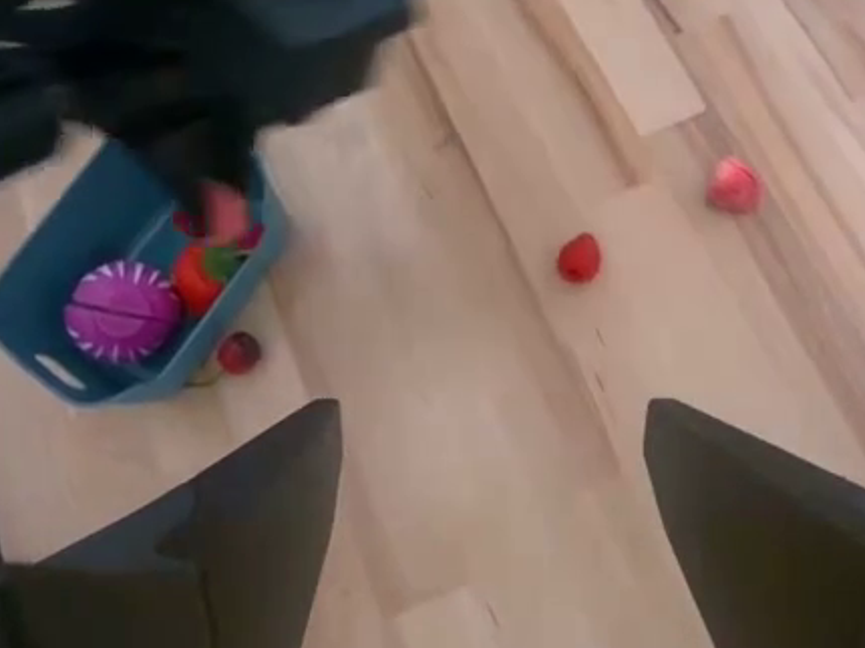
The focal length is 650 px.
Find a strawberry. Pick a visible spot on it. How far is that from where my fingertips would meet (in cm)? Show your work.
Where the fingertips would meet: at (505, 419), depth ~ 10.9 cm
Strawberry: at (735, 192), depth ~ 34.1 cm
Ahead = object depth - fingertip depth = 34.1 - 10.9 = 23.2 cm
Right of the fingertips ~ 14.3 cm
Down from the fingertips ~ -7.9 cm
Distance = sqrt(ahead**2 + right**2 + down**2) = sqrt(23.2**2 + 14.3**2 + (-7.9)**2) = 28.4 cm
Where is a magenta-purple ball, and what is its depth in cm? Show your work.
Pixel: (121, 314)
Edges: (99, 267), (144, 357)
Size in pixels = sqrt((144 - 99)**2 + (357 - 267)**2) = 101 px
Actual size ~ 5.3 cm
Distance from the camera = focal length * actual size / size in pixels = 650 * 5.3 / 101 = 34.1 cm
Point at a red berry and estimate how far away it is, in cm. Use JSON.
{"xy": [578, 256], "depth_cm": 34.6}
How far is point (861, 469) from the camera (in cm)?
31.4
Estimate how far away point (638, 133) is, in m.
0.376
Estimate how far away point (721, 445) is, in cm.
8.5
